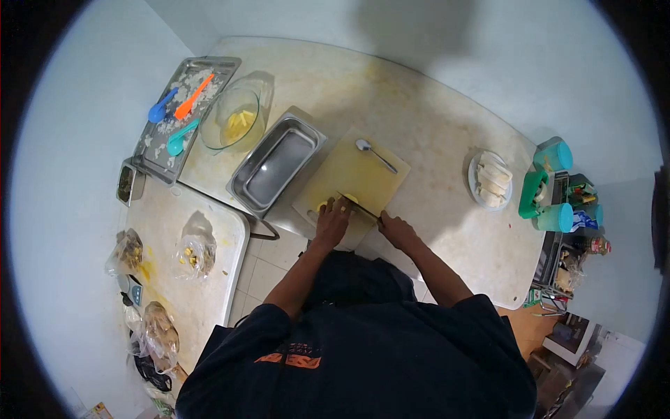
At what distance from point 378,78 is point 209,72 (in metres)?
0.760

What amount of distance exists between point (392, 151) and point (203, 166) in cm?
69.8

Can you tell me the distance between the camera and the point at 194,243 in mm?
584

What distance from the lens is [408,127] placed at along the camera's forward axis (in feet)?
2.243

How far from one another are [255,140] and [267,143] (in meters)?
0.078

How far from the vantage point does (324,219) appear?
59.7cm

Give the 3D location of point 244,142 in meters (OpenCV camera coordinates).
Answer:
(-0.343, -0.275, 0.690)

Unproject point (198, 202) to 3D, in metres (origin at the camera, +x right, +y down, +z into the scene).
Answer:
(-0.534, -0.062, 0.682)

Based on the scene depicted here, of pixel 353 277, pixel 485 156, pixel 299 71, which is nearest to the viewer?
pixel 353 277

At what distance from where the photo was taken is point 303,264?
47.1cm

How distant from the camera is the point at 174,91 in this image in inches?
26.14

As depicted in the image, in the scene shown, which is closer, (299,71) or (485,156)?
(485,156)

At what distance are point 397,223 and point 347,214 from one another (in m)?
0.151

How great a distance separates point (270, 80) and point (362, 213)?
25.42 inches

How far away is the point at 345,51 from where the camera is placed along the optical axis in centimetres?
68.8

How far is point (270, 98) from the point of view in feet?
2.294

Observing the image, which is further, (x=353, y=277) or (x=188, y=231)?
(x=188, y=231)

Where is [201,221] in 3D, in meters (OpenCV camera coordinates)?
(-0.518, 0.012, 0.685)

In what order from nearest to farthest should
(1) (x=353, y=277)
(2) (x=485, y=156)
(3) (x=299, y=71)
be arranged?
(1) (x=353, y=277), (2) (x=485, y=156), (3) (x=299, y=71)

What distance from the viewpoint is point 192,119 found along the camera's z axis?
70.1cm

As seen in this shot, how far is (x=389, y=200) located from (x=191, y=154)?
2.537ft

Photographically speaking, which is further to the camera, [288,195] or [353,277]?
[288,195]

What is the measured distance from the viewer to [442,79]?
64.5 centimetres
